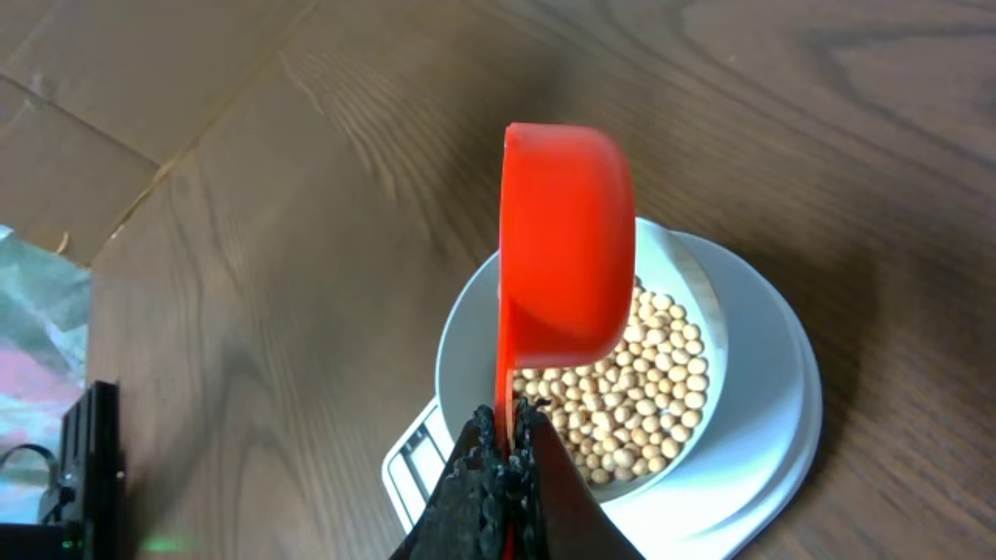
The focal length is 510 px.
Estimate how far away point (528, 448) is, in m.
0.078
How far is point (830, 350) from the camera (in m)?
0.221
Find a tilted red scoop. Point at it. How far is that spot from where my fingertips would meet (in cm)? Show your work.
Where the fingertips would meet: pixel (491, 462), depth ~ 9.5 cm
Tilted red scoop: pixel (568, 234), depth ~ 10.2 cm
Ahead = object depth - fingertip depth = 10.2 - 9.5 = 0.7 cm
Right of the fingertips ~ 1.5 cm
Down from the fingertips ~ -4.4 cm
Straight-line distance = sqrt(ahead**2 + right**2 + down**2) = sqrt(0.7**2 + 1.5**2 + (-4.4)**2) = 4.7 cm
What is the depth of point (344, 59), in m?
0.632
